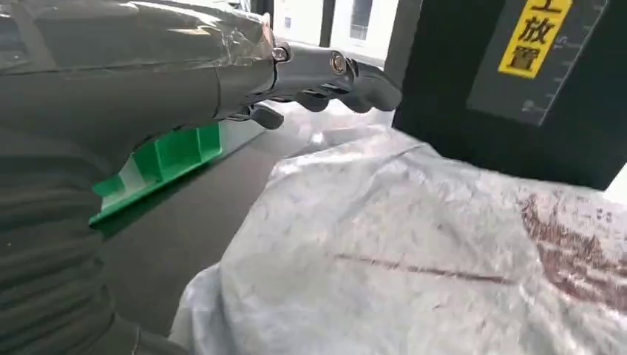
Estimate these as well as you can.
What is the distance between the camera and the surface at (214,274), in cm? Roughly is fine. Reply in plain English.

About 19 centimeters from the camera.

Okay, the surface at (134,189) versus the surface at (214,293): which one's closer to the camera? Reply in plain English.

It's the surface at (214,293).

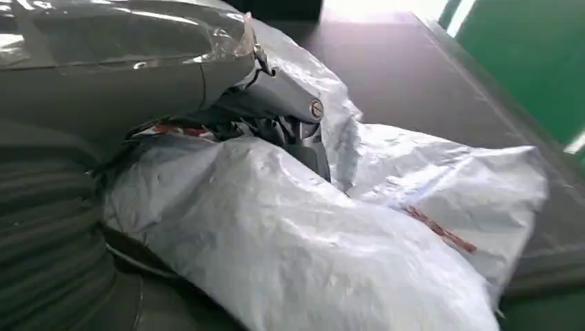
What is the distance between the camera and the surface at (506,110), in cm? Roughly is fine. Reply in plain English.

About 30 centimeters from the camera.

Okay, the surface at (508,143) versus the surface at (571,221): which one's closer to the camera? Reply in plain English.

It's the surface at (571,221).

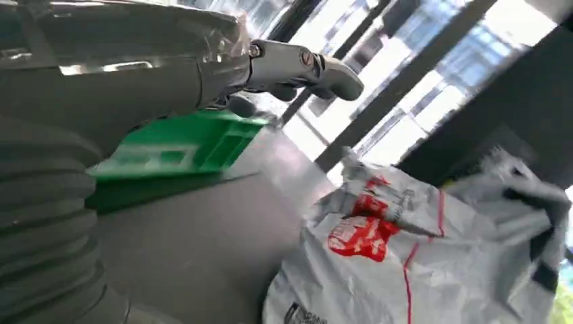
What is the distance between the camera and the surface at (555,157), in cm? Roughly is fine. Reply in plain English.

About 25 centimeters from the camera.

